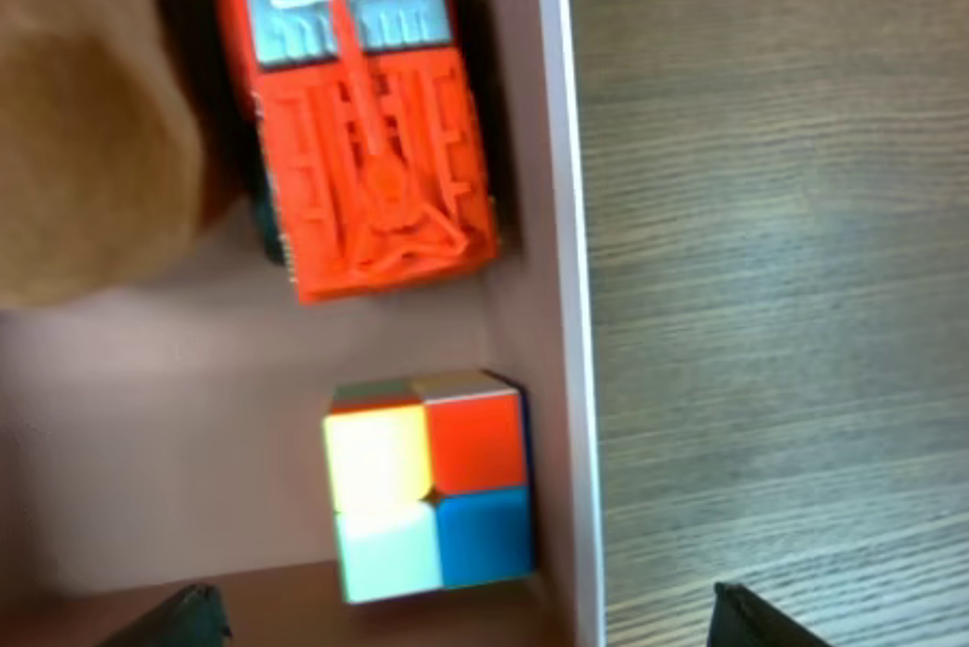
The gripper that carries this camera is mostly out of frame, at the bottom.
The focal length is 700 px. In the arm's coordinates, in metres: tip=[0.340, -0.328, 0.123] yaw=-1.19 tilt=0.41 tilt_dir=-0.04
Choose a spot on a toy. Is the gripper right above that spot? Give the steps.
Toy: pixel (424, 435)
Going straight down, the gripper lands at: (409, 478)
Error right in the image ≈ 0.003 m
Error up in the image ≈ 0.011 m
Image right, in the arm's axes = (cos(yaw), sin(yaw)) = (cos(-1.19), sin(-1.19)) = (0.372, -0.928)
Image up, in the arm's axes = (-sin(yaw), cos(yaw)) = (0.928, 0.372)
Move = error right × image right + error up × image up = 0.003 × (0.372, -0.928) + 0.011 × (0.928, 0.372) = (0.011, 0.001) m
Goal = tip + move = (0.340, -0.328) + (0.011, 0.001) = (0.351, -0.327) m
Distance to move = √(0.011² + 0.001²) = 0.011 m
Lined up (within 0.02 m)? 0.011 < 0.02, so yes
